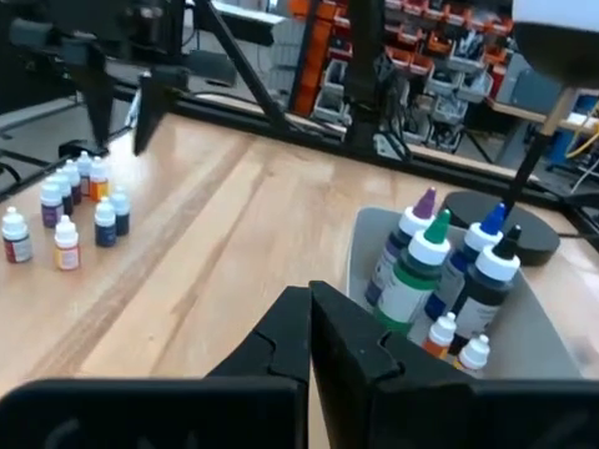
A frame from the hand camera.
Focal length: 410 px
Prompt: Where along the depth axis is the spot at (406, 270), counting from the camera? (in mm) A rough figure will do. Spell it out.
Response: three hundred fourteen millimetres

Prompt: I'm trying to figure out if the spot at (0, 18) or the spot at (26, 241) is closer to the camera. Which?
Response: the spot at (26, 241)

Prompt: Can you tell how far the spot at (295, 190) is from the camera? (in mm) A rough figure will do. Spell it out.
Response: five hundred sixty-four millimetres

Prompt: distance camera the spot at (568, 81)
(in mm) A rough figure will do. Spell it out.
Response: four hundred sixty-five millimetres

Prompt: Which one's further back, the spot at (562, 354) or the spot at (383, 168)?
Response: the spot at (383, 168)

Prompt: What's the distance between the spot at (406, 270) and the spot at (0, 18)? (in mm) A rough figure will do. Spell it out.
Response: two thousand six hundred seventy-two millimetres

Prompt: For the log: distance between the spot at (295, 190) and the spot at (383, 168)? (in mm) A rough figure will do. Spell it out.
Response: two hundred fourteen millimetres

